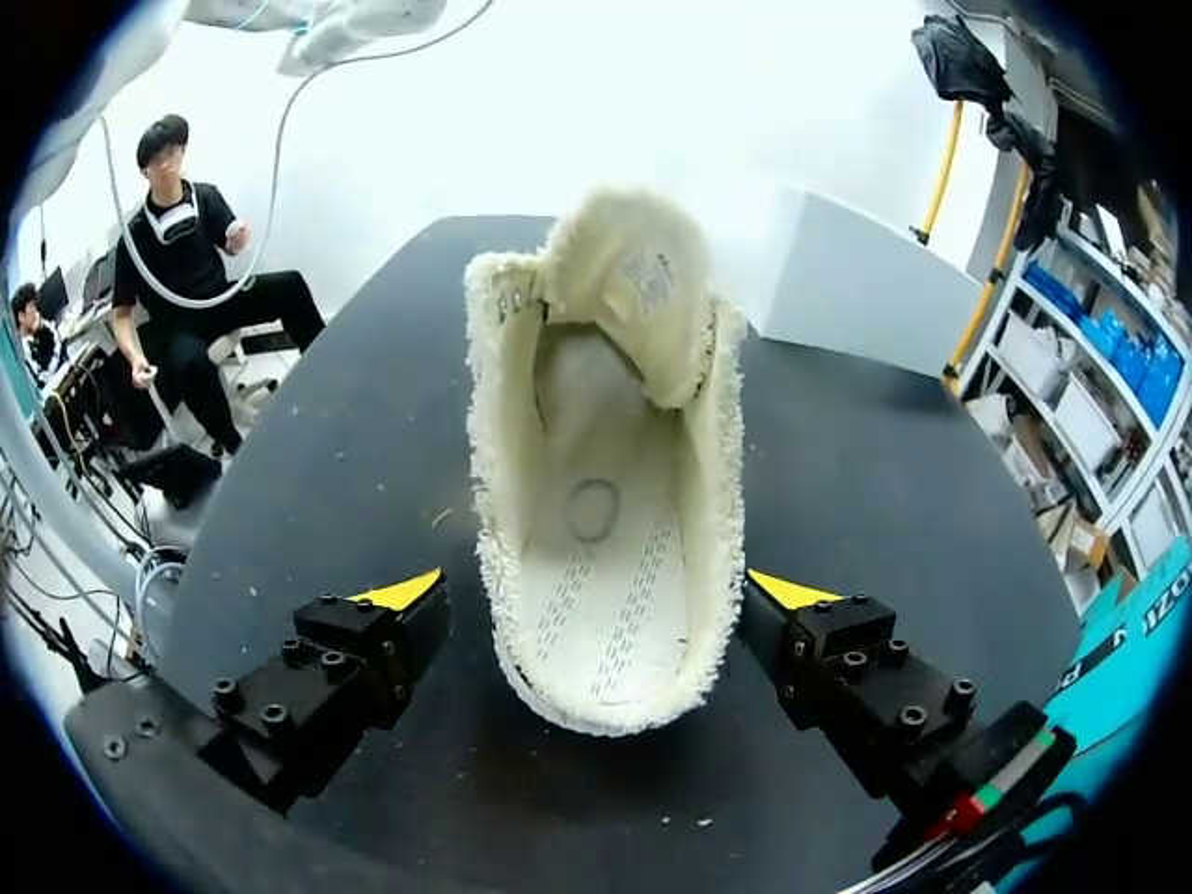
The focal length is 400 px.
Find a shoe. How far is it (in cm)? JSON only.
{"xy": [606, 466], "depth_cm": 17.3}
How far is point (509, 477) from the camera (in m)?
0.114
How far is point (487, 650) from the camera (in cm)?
12.4
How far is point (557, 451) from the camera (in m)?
0.176
